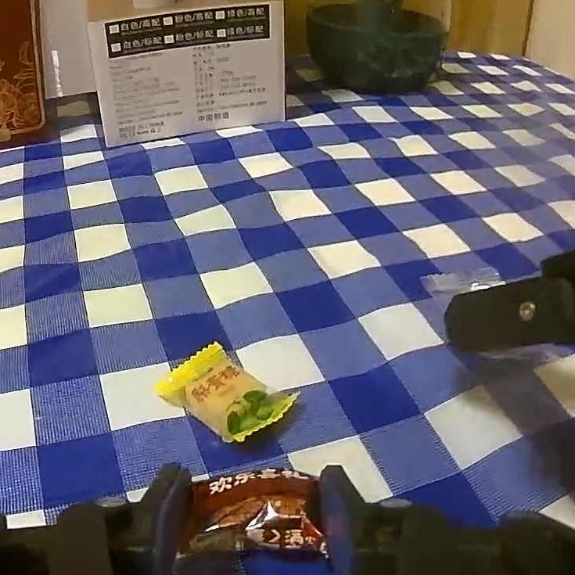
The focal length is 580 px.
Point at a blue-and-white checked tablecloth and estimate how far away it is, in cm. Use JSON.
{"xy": [350, 217], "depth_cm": 30.9}
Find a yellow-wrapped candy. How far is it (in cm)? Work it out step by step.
Location: (228, 400)
Edge pixels: (204, 424), (242, 367)
Size in the image = sqrt((242 - 204)^2 + (424 - 367)^2) = 69 px
Physical size ≈ 2.5 cm
Distance from the camera = focal length * physical size / size in the image = 580 * 2.5 / 69 = 21.0 cm
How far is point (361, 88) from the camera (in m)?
0.458
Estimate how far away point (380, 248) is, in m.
0.286
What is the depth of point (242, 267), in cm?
27.4
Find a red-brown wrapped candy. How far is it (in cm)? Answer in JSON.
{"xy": [260, 523], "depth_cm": 14.3}
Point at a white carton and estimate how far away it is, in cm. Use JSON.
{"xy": [185, 5], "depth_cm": 33.5}
